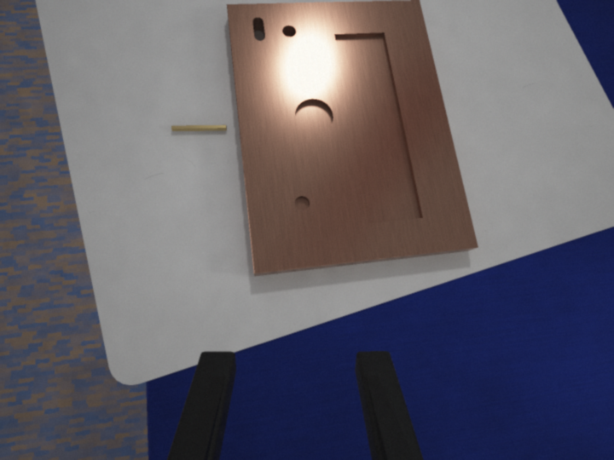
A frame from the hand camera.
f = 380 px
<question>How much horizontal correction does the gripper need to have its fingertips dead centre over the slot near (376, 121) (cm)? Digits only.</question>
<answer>17.0</answer>
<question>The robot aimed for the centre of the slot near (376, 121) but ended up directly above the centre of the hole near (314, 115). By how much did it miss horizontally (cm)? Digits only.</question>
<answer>4.6</answer>
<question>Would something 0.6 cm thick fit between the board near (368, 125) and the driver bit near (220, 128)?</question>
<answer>Yes</answer>
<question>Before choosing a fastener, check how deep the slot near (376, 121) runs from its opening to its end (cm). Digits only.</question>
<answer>0.4</answer>
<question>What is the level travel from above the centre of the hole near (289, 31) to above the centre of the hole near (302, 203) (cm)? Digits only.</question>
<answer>13.7</answer>
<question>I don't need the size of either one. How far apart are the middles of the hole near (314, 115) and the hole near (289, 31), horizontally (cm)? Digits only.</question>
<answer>7.3</answer>
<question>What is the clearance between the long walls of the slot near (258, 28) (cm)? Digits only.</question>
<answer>0.8</answer>
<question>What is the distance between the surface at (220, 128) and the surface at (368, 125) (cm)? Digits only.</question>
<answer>10.9</answer>
